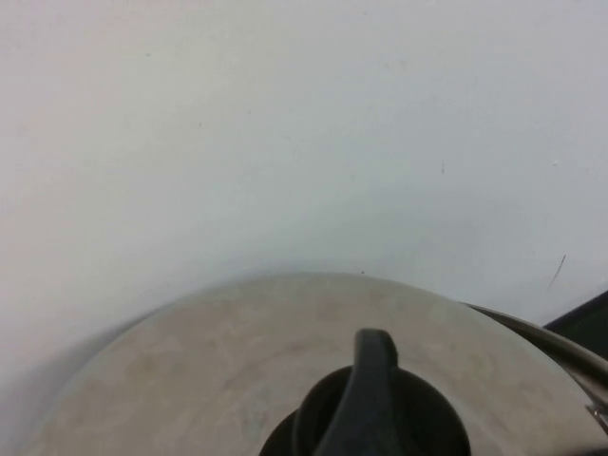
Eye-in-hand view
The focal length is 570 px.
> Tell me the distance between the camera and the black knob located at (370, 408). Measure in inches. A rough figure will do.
3 in
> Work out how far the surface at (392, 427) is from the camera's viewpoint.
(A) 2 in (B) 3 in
(B)
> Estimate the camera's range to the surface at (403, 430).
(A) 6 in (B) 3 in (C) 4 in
(B)
